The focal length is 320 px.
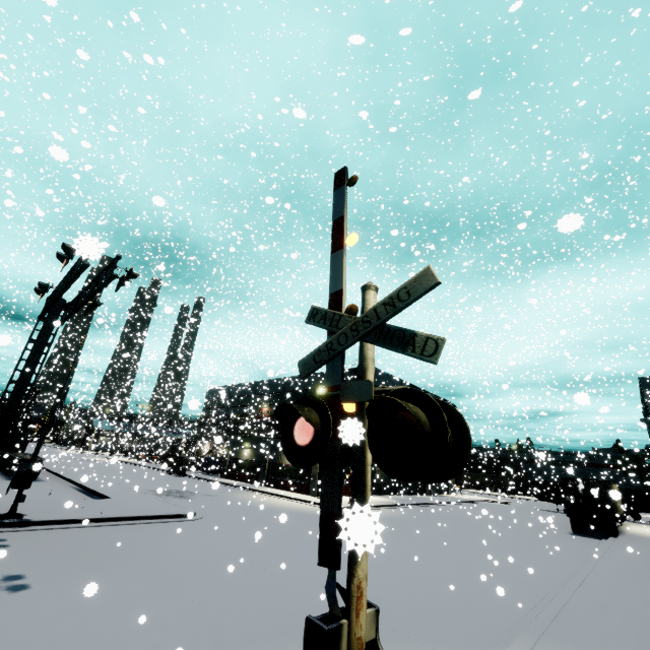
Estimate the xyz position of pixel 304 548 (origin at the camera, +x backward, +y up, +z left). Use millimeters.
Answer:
(-13555, -9340, 868)

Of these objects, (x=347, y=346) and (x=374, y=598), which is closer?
(x=347, y=346)

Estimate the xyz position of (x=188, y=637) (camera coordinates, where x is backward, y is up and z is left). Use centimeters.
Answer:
(-643, -617, 270)

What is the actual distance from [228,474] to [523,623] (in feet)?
126

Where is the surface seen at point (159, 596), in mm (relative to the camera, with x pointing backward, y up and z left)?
(-8031, -6714, 4078)

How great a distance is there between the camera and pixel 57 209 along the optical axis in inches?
436

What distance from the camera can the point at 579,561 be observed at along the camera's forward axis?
16.2 m

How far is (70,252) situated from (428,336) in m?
11.5

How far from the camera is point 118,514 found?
15250mm

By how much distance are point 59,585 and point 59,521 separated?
6.85m

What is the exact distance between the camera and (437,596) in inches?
385

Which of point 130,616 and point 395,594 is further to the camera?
point 395,594

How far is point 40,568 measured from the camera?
902 centimetres

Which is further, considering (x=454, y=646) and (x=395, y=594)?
(x=395, y=594)

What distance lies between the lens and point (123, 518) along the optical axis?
14.9 metres

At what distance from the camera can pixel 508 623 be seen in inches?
334

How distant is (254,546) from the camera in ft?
43.1

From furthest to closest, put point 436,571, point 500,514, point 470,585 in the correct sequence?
point 500,514
point 436,571
point 470,585

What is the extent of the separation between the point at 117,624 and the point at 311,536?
10671 millimetres

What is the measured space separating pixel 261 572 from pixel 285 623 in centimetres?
343

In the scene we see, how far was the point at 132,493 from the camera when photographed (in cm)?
2200

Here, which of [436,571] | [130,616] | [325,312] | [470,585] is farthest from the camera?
[436,571]

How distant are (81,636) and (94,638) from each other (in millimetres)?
267
